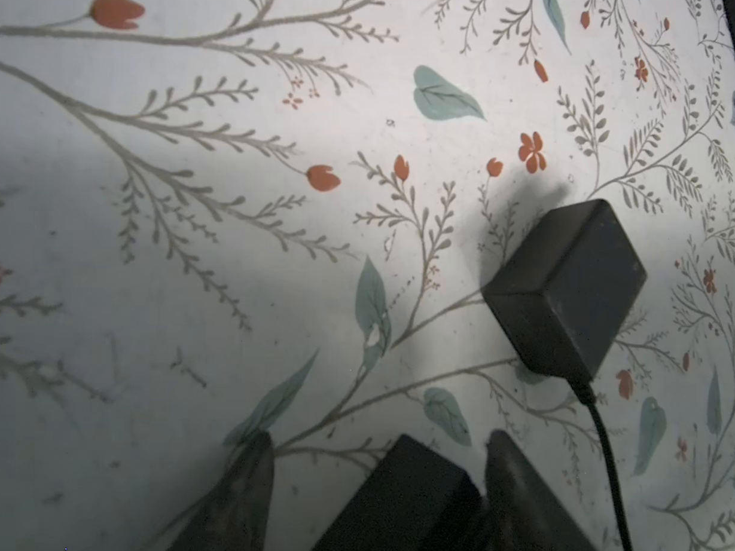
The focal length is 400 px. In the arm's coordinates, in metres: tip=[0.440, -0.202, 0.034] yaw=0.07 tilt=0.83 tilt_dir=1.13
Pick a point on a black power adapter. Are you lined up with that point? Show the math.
Black power adapter: at (566, 294)
Going straight down, the gripper lands at: (345, 439)
Error right in the picture ≈ 0.061 m
Error up in the picture ≈ 0.036 m
Picture right, in the arm's axes = (cos(yaw), sin(yaw)) = (cos(0.07), sin(0.07)) = (0.998, 0.070)
Picture up, in the arm's axes = (-sin(yaw), cos(yaw)) = (-0.070, 0.998)
Move = error right × picture right + error up × picture up = 0.061 × (0.998, 0.070) + 0.036 × (-0.070, 0.998) = (0.058, 0.040) m
Target = tip + move = (0.440, -0.202) + (0.058, 0.040) = (0.498, -0.162) m
Length of the move = √(0.058² + 0.040²) = 0.070 m
Lined up (within 0.02 m)? 0.070 ≥ 0.02, so no
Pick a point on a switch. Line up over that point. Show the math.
Switch: at (396, 507)
Going straight down, the gripper lands at: (345, 439)
Error right in the picture ≈ 0.007 m
Error up in the picture ≈ -0.013 m
Picture right, in the arm's axes = (cos(yaw), sin(yaw)) = (cos(0.07), sin(0.07)) = (0.998, 0.070)
Picture up, in the arm's axes = (-sin(yaw), cos(yaw)) = (-0.070, 0.998)
Move = error right × picture right + error up × picture up = 0.007 × (0.998, 0.070) + (-0.013) × (-0.070, 0.998) = (0.008, -0.012) m
Target = tip + move = (0.440, -0.202) + (0.008, -0.012) = (0.448, -0.214) m
Length of the move = √(0.008² + (-0.012)²) = 0.014 m
Already lined up (within 0.02 m)? 0.014 < 0.02, so yes
